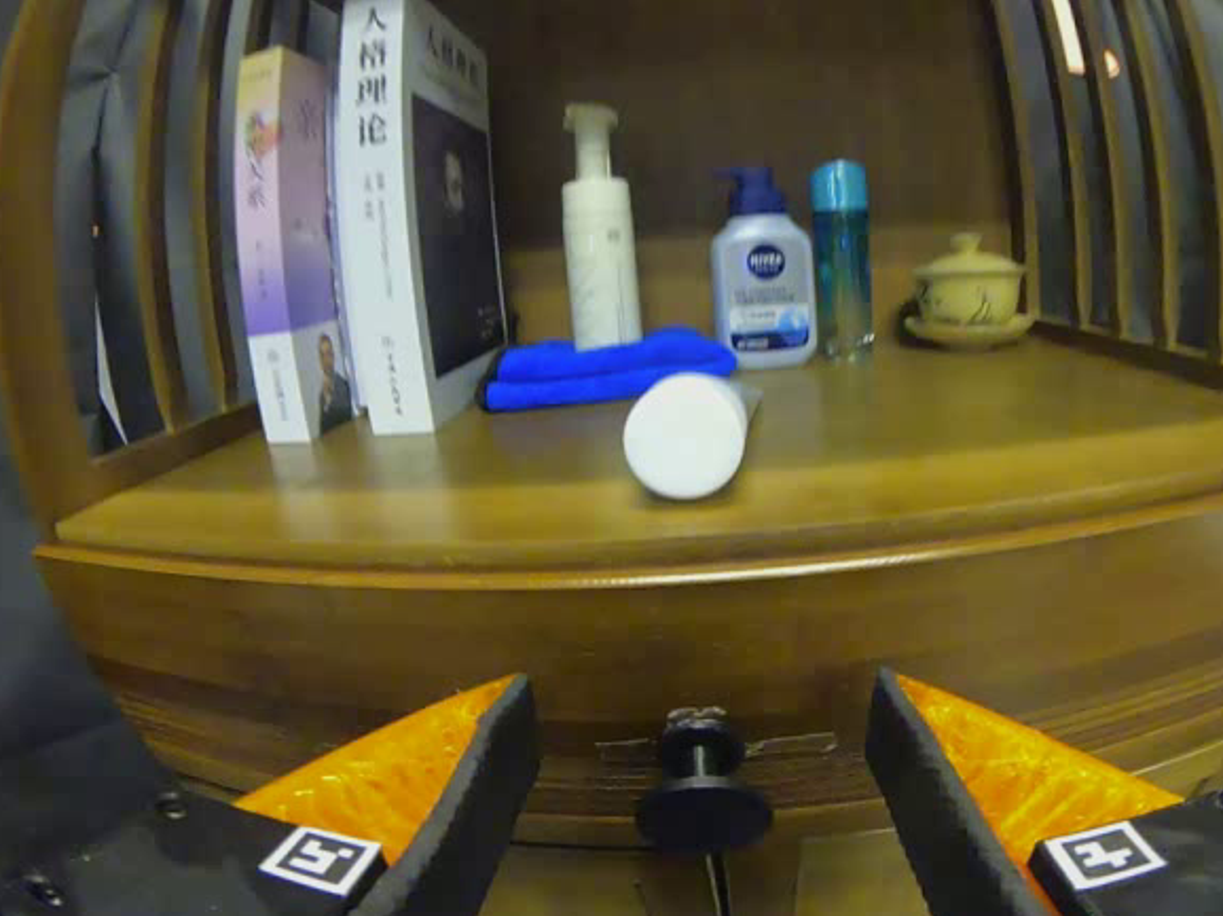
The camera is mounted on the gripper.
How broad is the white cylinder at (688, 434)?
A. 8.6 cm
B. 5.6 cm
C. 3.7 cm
C.

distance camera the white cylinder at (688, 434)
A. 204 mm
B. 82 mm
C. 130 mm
A.

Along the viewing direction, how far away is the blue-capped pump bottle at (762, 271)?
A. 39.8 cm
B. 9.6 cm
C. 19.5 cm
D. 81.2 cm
A.

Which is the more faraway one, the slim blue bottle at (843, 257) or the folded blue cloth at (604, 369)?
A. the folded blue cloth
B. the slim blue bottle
B.

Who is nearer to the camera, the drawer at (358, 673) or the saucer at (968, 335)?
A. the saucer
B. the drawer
B.

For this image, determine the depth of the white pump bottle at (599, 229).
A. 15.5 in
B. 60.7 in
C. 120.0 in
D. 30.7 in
A.

